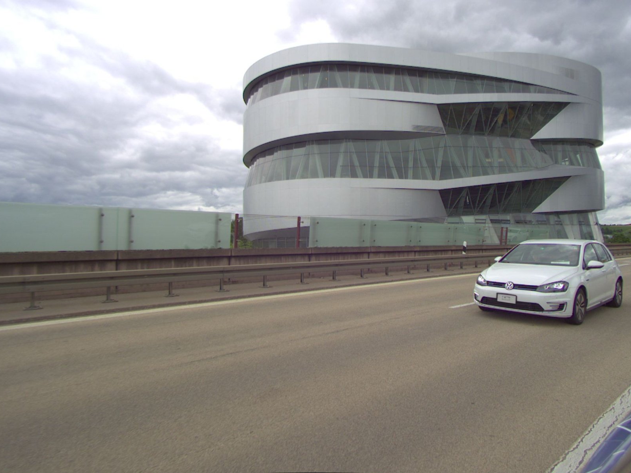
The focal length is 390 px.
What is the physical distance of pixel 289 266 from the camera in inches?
439

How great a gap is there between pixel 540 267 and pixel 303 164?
58.3 meters

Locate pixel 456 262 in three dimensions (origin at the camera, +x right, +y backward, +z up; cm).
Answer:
(691, -1921, -121)

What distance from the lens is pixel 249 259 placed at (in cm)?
1178

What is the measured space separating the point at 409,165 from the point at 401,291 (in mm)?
57319

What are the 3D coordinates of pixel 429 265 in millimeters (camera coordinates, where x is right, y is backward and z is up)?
(4684, -16130, -1170)

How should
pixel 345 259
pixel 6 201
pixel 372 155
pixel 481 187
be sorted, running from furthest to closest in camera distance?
pixel 481 187
pixel 372 155
pixel 345 259
pixel 6 201

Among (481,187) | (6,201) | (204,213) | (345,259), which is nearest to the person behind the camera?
(6,201)

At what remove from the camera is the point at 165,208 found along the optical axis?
10057 mm

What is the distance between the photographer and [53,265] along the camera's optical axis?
8588mm

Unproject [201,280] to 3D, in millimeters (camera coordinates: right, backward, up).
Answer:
(-3130, -10762, -1165)

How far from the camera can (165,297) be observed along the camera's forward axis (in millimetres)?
8828

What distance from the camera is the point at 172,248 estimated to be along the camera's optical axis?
1019 centimetres

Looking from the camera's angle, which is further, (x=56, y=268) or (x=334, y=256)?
(x=334, y=256)

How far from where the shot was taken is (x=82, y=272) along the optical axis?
775 centimetres

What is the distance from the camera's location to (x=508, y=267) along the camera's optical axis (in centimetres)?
751

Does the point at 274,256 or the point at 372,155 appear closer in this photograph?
the point at 274,256

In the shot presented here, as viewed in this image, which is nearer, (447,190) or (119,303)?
(119,303)

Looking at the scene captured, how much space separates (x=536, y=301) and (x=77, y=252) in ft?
30.8

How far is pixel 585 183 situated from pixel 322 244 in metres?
83.9

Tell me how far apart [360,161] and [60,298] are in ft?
190

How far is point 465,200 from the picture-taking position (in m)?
68.4

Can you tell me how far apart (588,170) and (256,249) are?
88.0 m
